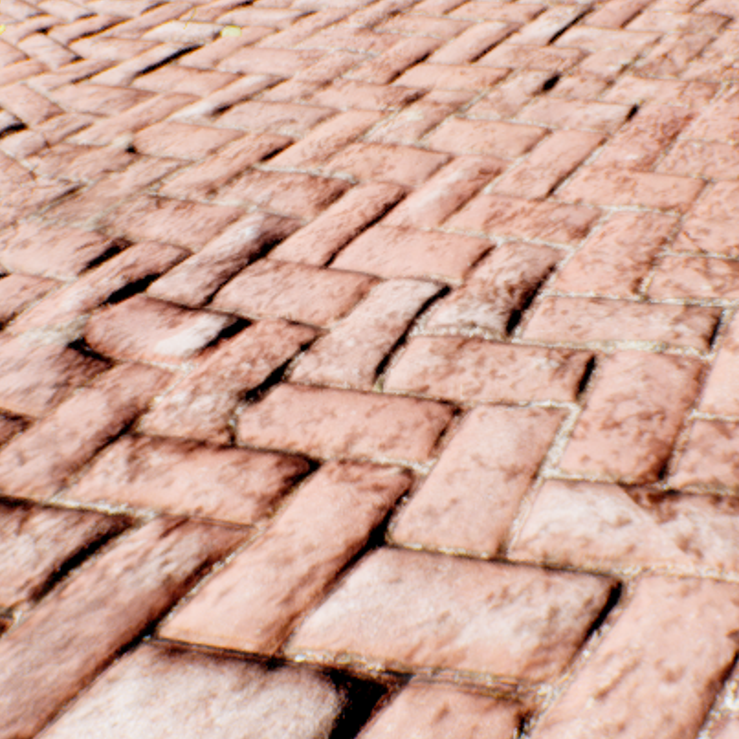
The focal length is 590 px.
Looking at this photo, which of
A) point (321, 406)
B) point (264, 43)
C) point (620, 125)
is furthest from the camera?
point (264, 43)

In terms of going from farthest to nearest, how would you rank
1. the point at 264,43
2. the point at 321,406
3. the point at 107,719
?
1. the point at 264,43
2. the point at 321,406
3. the point at 107,719

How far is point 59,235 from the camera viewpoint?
1623mm

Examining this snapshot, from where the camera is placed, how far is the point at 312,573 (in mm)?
1094

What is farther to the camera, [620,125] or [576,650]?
[620,125]

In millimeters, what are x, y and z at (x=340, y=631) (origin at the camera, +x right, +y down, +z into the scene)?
(-51, 426, 1043)

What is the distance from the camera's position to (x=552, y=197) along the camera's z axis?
1656 millimetres

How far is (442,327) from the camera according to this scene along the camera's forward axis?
4.59ft

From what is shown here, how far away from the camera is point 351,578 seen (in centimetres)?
109

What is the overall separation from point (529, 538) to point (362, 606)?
0.32m

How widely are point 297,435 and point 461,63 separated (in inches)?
64.8

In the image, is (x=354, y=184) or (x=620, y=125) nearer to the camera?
(x=354, y=184)

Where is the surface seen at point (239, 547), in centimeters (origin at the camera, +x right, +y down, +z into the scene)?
(-24, 32, 112)

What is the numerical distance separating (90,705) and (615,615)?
0.86 meters

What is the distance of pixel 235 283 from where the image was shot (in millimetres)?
1499

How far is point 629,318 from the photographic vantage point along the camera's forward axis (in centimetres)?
140

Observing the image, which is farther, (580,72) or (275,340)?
(580,72)

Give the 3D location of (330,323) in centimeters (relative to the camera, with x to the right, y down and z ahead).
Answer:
(-9, -12, 142)

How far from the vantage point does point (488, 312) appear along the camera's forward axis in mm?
1421

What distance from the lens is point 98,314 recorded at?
1.45 m

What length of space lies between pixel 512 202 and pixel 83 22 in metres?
2.16

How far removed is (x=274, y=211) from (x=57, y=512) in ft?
3.08

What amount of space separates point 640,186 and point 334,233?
906mm
